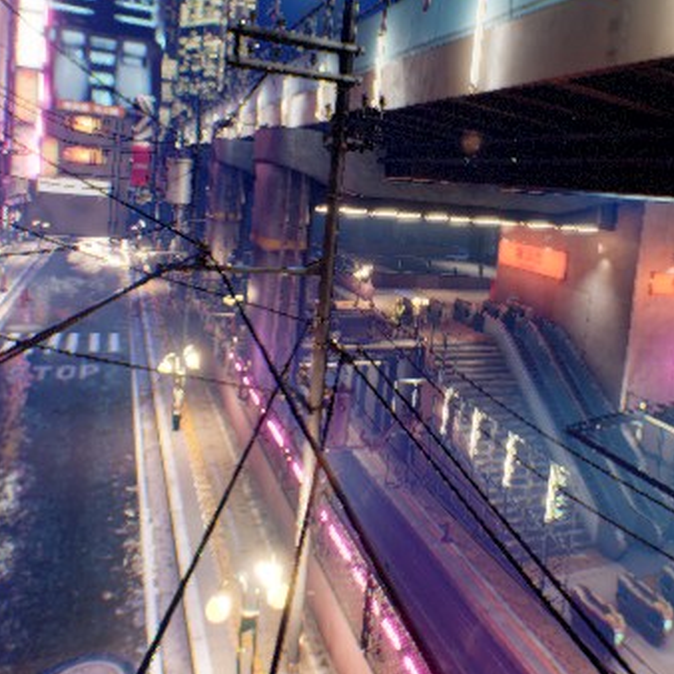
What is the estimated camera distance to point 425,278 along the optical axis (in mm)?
47160

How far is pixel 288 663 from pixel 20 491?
858cm

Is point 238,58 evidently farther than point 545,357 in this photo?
No

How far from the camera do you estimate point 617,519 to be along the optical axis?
27295 mm

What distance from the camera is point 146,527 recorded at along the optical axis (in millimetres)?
15064

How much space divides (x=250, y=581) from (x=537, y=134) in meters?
11.4

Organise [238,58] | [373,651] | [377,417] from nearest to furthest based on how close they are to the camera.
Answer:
[238,58]
[373,651]
[377,417]

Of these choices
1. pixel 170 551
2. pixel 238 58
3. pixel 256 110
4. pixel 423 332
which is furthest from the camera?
pixel 423 332

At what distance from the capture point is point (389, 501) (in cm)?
2952

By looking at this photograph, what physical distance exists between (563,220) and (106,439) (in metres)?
21.0

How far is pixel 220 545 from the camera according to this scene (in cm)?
1407

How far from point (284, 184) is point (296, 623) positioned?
16.3 metres

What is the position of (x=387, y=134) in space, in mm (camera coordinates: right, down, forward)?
(1785, -6996, 20973)

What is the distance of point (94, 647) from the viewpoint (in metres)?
11.6

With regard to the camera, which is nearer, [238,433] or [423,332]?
[238,433]

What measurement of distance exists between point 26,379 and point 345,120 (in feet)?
61.4

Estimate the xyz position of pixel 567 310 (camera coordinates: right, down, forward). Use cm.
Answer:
(1262, -158, 3347)

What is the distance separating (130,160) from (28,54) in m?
25.3

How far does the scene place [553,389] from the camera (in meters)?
31.1

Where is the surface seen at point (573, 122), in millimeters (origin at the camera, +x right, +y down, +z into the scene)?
(5325, -4836, 13198)

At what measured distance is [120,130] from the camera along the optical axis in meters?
64.7

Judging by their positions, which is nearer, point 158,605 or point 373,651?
point 373,651

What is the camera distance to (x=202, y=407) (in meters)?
21.4
